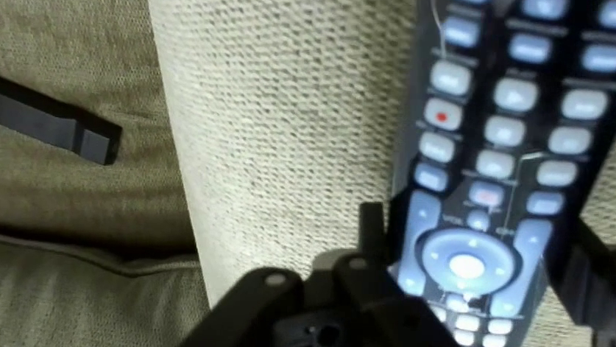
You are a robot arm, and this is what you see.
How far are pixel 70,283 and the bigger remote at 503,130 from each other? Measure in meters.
About 0.54 meters apart.
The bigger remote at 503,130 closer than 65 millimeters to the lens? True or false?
False
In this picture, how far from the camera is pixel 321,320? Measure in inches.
The camera is 5 inches from pixel 321,320.
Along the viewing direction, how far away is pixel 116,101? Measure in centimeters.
52 centimeters, roughly.
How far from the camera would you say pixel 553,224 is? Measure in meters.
The depth is 0.13 meters.
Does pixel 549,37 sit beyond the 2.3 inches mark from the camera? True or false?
True
